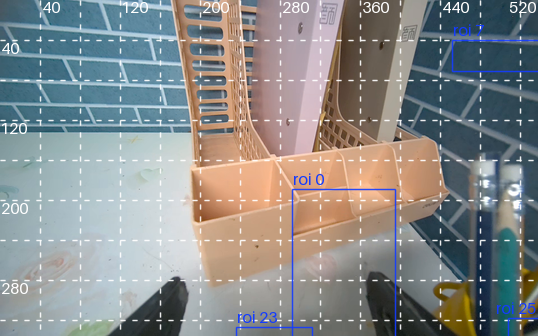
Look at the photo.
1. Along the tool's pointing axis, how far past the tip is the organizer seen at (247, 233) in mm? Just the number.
53
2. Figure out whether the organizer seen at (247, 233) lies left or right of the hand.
left
